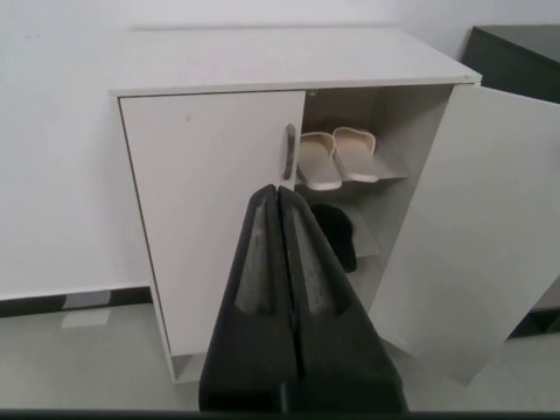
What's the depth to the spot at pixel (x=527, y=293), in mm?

Roughly 674 millimeters.

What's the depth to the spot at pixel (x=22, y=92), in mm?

Roughly 654 millimeters.

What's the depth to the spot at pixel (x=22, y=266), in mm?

Roughly 889 millimeters.

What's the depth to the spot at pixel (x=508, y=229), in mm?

Roughly 643 millimeters.

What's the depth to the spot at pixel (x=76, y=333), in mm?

Roughly 961 millimeters.

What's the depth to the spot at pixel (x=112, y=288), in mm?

Roughly 1002 millimeters.

